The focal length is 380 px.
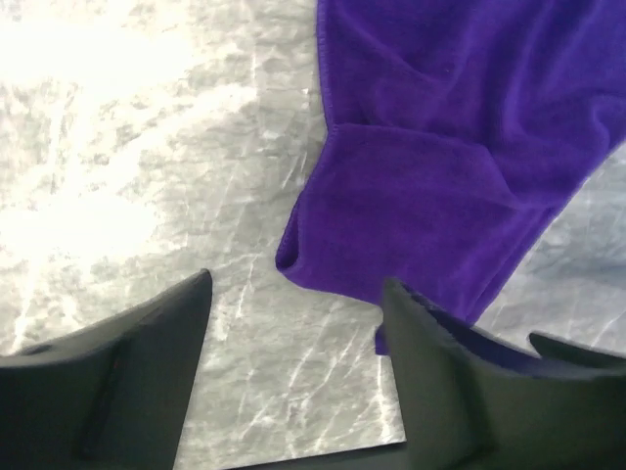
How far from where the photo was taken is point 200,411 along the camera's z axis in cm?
30.6

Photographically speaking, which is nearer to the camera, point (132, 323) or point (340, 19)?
point (132, 323)

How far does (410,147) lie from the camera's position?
25.3cm

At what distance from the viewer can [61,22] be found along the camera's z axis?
205 millimetres

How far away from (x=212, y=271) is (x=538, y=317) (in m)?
0.309

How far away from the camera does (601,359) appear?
9.79 inches

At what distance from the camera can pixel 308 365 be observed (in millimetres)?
317

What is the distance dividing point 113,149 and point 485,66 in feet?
0.832

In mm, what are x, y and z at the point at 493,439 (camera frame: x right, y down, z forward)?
(30, 33, 62)

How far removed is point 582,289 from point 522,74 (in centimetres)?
22.2

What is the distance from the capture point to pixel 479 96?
0.881ft

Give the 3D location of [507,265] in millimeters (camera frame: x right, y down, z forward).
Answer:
(167, 24, 325)

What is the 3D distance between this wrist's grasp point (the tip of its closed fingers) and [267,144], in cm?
13.2

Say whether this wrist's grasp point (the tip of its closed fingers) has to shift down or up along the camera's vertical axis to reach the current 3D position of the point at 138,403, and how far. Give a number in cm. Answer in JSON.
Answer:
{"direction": "down", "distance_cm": 2.1}

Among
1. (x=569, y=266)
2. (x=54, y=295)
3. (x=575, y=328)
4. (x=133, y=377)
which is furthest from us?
(x=575, y=328)

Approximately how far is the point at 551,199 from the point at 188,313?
0.299 meters

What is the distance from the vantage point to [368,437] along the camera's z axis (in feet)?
1.184

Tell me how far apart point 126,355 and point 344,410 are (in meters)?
0.299

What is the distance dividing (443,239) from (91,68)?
25.7 cm

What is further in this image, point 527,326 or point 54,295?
point 527,326

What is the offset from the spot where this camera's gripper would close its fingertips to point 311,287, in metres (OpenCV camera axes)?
(0.006, 0.018, 0.130)

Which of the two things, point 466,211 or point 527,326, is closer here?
point 466,211

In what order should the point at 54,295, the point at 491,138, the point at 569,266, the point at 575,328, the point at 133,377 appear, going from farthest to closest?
the point at 575,328 > the point at 569,266 > the point at 491,138 > the point at 54,295 > the point at 133,377

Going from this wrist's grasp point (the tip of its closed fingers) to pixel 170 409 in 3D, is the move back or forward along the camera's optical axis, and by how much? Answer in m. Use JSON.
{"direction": "back", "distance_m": 0.040}

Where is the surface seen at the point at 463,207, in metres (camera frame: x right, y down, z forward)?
(0.111, -0.022, 0.279)

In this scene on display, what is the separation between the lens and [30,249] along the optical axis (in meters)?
0.237

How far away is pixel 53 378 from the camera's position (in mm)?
60
